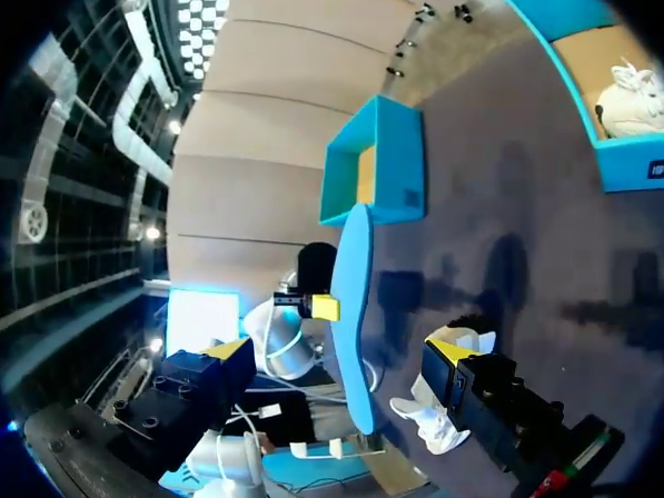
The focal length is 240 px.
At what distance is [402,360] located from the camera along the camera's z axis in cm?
53.3

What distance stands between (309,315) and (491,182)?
0.387 m

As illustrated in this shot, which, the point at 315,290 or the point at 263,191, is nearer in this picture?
the point at 315,290

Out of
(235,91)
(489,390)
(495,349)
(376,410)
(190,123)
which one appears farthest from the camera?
(235,91)

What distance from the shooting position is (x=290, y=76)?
1.738m

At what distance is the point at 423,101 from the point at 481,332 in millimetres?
585

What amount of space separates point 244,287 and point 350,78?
7.374 ft

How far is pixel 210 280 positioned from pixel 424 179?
75.80 inches

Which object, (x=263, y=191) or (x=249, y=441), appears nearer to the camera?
(x=249, y=441)

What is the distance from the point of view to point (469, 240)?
0.388 meters

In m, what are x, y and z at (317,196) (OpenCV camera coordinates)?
(-0.124, -0.449, 1.955)

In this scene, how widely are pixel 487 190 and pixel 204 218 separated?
191.9 centimetres

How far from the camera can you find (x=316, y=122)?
1.961 m

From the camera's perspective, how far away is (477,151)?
36.6 cm

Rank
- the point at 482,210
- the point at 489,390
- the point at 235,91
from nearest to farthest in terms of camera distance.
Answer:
the point at 489,390 → the point at 482,210 → the point at 235,91

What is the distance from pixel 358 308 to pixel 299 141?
6.394ft

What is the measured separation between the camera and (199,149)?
153.0cm

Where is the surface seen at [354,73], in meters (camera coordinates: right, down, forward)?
(0.202, -1.734, 1.835)

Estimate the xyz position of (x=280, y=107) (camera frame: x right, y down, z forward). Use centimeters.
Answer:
(-48.5, -132.7, 186.8)

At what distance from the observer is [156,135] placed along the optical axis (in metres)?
3.871

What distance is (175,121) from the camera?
4094mm

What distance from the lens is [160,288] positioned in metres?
4.582
